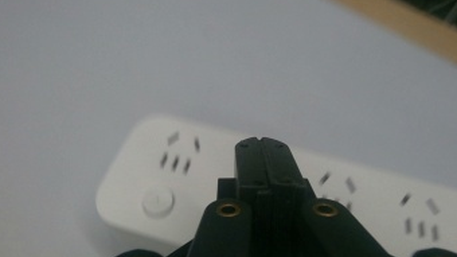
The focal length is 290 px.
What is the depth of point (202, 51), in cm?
23.0
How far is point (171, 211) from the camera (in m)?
0.13
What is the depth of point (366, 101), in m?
0.21
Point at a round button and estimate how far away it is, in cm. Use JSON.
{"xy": [159, 202], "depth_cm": 12.8}
